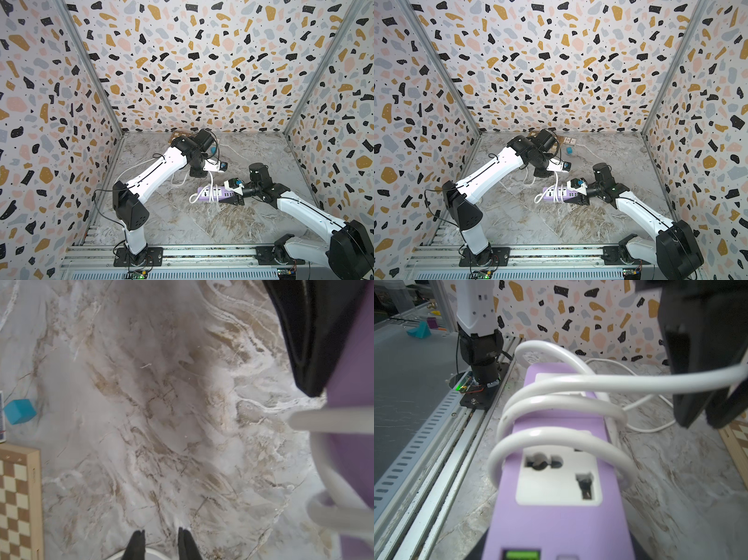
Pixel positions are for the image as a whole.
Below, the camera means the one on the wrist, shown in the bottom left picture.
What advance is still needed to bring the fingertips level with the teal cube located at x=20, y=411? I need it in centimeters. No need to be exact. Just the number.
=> 24
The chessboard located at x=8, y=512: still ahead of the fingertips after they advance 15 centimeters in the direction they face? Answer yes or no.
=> Yes.
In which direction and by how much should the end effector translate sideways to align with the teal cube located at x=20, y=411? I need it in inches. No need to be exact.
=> left 9
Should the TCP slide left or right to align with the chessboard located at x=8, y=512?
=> left
